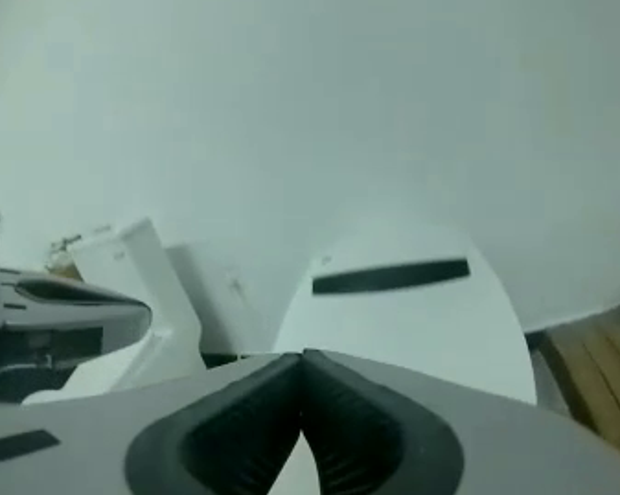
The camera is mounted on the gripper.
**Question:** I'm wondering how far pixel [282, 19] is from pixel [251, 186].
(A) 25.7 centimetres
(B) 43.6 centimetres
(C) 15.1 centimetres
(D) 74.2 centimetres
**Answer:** (B)

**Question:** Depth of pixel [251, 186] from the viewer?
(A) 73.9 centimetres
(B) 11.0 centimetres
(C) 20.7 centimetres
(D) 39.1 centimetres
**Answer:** (A)

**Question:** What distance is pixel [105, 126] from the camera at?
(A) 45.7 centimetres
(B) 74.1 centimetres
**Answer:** (B)

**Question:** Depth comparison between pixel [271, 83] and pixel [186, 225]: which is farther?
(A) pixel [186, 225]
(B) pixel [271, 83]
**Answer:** (A)

